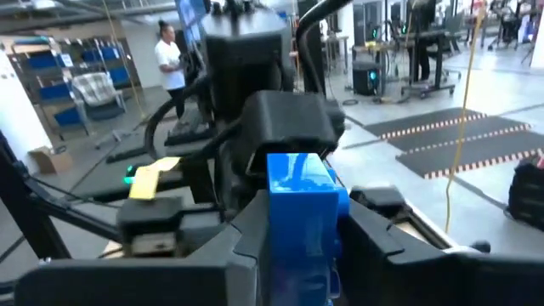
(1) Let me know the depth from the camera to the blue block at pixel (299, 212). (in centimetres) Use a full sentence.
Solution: The camera is separated from the blue block at pixel (299, 212) by 8.2 cm.
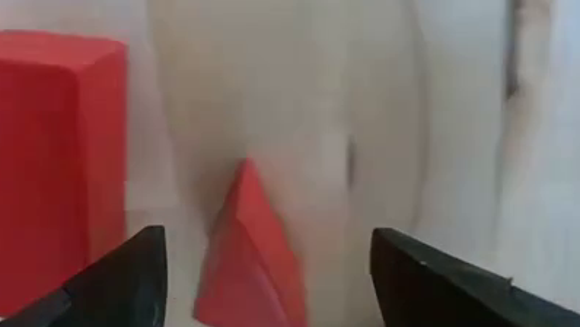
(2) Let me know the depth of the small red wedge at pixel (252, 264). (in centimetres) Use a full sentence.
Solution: The camera is separated from the small red wedge at pixel (252, 264) by 10.9 cm.
